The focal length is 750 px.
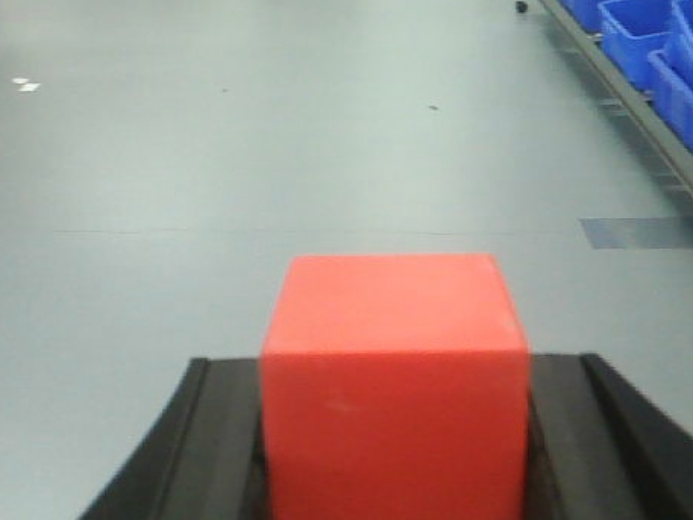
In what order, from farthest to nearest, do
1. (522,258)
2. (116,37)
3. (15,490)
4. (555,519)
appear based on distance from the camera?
(116,37)
(522,258)
(15,490)
(555,519)

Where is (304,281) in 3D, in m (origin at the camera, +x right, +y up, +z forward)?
(-0.006, -0.003, 0.111)

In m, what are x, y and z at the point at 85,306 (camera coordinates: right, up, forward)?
(-0.545, -0.096, 1.643)

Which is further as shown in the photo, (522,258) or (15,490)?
(522,258)

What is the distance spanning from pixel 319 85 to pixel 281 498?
250.7 centimetres

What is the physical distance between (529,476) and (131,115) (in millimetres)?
2429

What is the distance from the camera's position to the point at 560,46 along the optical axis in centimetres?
273.1

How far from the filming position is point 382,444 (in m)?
0.101

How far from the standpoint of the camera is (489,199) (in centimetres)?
192.9

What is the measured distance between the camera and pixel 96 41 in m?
2.916

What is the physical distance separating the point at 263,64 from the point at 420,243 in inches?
47.89

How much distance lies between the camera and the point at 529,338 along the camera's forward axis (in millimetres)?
1514

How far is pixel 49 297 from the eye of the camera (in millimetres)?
1672

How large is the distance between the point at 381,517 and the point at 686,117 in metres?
1.761

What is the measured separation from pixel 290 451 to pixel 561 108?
2.392 meters

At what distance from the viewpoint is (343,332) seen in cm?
9.8

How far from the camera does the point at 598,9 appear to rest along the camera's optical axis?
7.413 feet

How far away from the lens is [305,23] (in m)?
3.027

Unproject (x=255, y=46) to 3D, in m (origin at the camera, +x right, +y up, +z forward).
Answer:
(-0.345, 0.813, 2.843)

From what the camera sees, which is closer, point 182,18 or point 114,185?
point 114,185

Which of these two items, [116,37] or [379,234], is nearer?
[379,234]

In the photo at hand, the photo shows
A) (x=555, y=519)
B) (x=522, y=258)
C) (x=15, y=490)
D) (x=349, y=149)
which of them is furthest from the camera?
(x=349, y=149)
